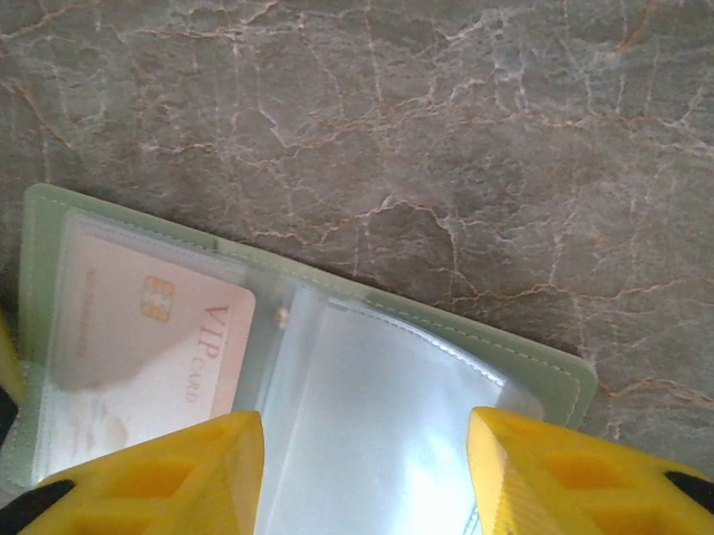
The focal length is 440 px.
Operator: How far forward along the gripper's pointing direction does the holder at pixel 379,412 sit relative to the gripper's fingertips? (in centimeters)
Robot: 1.9
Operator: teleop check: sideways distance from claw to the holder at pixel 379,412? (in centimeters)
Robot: right by 0.5
